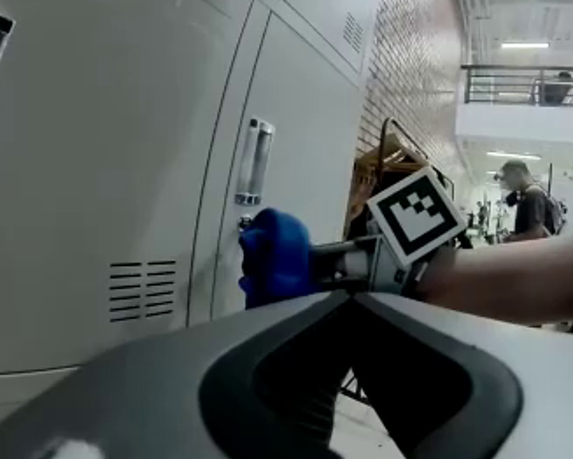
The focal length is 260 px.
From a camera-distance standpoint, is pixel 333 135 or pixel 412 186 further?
pixel 333 135

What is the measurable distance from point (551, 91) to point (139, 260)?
18.731 ft

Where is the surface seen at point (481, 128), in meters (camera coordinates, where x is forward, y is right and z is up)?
(3.590, 3.396, 1.679)

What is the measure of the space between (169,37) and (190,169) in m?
0.132

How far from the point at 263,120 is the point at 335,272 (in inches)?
8.23

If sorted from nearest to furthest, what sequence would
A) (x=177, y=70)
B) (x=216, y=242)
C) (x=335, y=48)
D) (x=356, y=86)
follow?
(x=177, y=70) → (x=216, y=242) → (x=335, y=48) → (x=356, y=86)

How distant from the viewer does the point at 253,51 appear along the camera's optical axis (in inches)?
11.02

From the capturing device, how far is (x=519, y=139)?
315.4cm

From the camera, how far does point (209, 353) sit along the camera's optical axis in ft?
0.256

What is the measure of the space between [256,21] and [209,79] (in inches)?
4.15

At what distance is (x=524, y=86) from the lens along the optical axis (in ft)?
9.779

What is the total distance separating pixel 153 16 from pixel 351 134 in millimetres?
392

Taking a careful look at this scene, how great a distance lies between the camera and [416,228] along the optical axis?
0.653 feet

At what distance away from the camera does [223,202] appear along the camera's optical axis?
312 mm

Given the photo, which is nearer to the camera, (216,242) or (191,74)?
(191,74)

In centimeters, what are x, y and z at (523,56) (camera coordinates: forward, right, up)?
(302.2, 444.7, 316.9)

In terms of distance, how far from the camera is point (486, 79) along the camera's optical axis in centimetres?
348.9

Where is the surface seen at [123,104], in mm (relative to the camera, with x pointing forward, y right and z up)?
(207, -148, 100)

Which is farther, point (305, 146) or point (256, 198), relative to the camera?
point (305, 146)

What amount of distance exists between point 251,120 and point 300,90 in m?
0.104

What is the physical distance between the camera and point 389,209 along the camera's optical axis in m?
0.208

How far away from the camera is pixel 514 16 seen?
2.486m

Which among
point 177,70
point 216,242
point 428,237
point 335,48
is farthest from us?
point 335,48
